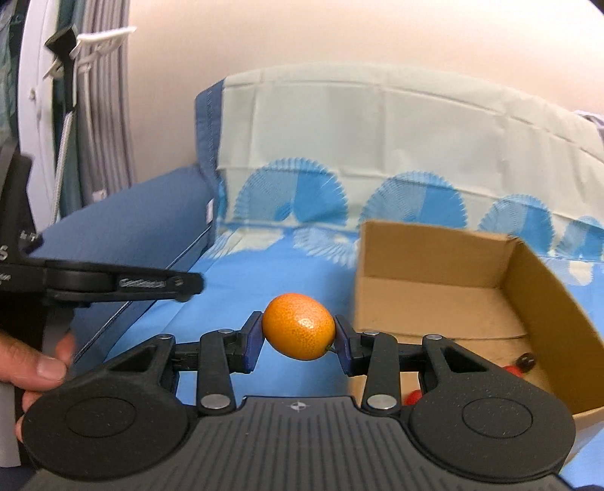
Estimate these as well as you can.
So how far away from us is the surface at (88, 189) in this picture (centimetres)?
~67.7 centimetres.
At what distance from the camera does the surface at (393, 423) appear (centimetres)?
~4.9 centimetres.
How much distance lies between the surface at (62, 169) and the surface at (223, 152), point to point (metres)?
~0.483 metres.
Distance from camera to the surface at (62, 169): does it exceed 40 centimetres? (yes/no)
Yes.
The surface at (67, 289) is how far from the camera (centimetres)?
~9.9 centimetres.
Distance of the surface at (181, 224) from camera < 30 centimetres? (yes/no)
No.
